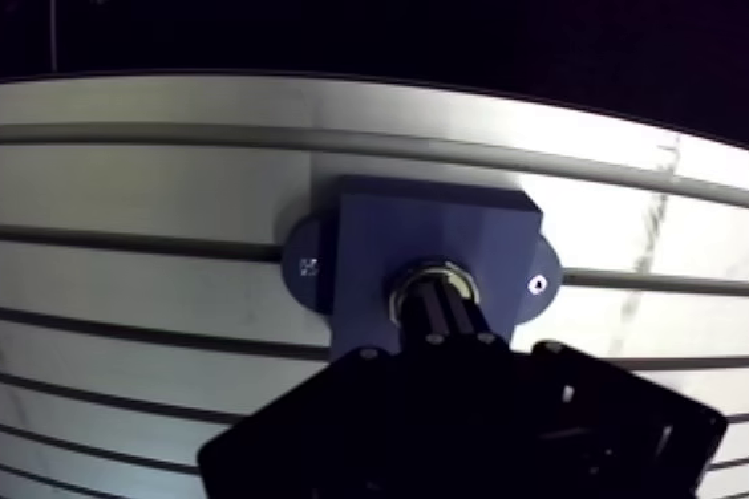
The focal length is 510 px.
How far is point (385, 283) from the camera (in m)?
0.19
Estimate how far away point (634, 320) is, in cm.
22.5
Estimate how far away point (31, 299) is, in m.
0.23
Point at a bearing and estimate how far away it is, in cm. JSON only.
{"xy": [457, 276], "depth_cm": 18.3}
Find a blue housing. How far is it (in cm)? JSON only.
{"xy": [430, 226], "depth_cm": 18.0}
